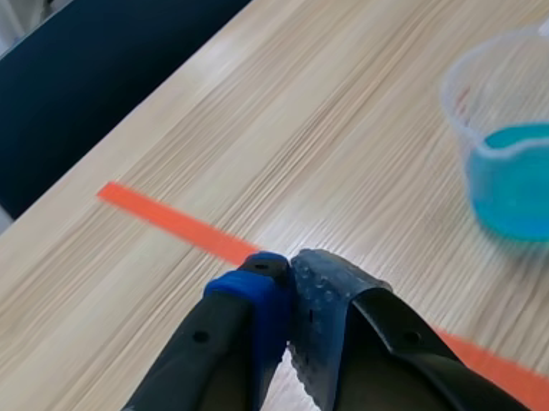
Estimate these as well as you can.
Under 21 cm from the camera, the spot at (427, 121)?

no

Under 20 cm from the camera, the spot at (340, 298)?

yes

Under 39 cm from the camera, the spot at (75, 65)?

no

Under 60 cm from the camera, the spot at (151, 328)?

yes

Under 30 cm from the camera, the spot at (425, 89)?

no

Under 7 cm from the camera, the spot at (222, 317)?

no

